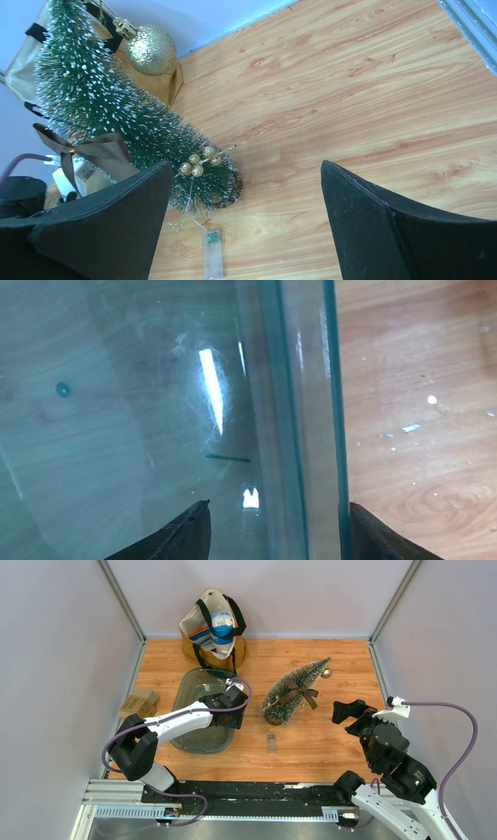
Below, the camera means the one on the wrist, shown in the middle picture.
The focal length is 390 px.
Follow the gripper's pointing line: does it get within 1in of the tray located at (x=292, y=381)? yes
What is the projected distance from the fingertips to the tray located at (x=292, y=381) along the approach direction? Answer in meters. 0.066m
